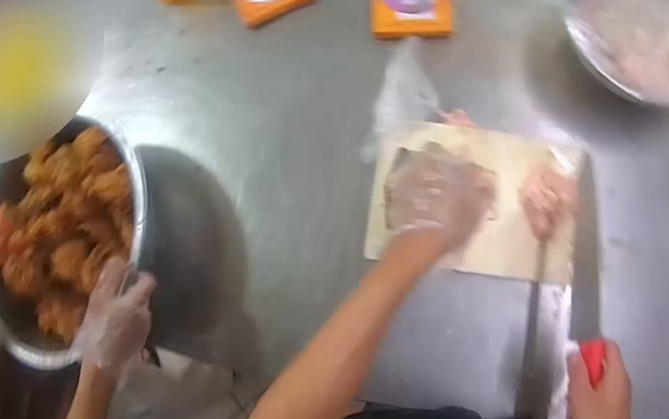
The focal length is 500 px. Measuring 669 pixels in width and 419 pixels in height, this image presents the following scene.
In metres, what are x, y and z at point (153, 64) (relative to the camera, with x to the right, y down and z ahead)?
(-0.326, -0.252, 0.808)

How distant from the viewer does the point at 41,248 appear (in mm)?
652

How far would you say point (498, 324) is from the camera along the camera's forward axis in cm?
64.3

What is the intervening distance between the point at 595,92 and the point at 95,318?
0.795 meters

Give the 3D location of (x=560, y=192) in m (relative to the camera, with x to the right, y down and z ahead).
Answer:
(0.308, -0.025, 0.631)

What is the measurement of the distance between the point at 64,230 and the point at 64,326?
144 mm

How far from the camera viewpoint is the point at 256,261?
71.1cm

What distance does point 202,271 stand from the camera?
2.404ft

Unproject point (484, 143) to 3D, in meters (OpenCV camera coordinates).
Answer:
(0.212, -0.096, 0.681)

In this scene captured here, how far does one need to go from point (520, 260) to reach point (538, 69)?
11.82 inches

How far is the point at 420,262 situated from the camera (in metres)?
0.444

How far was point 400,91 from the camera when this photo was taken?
689 millimetres

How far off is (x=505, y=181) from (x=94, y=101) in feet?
2.384

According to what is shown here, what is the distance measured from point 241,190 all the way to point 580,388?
535 millimetres

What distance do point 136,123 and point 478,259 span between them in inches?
23.70

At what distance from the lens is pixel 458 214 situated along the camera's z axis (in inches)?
18.60

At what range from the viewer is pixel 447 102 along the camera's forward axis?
699mm

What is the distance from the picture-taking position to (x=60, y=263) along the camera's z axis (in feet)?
2.146
